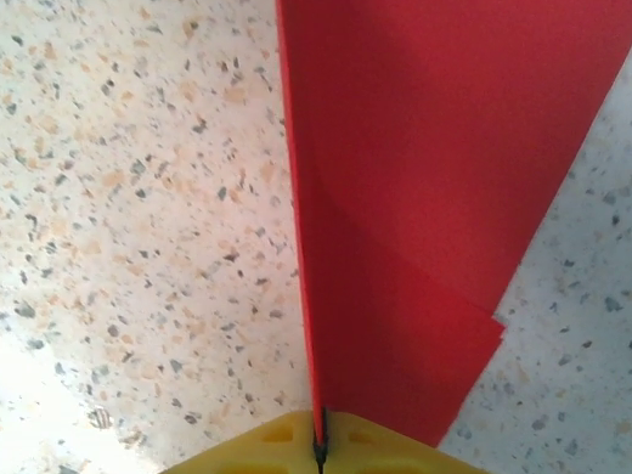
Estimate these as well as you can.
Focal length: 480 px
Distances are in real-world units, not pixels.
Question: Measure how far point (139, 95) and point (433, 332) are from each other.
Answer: Around 91 mm, point to point.

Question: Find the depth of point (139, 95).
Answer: Roughly 116 mm.

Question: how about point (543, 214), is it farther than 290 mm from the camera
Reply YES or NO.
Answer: NO.

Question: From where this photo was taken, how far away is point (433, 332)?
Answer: Around 111 mm.

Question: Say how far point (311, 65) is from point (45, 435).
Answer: It comes to 107 mm.

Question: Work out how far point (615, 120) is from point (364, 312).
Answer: Around 82 mm, point to point.

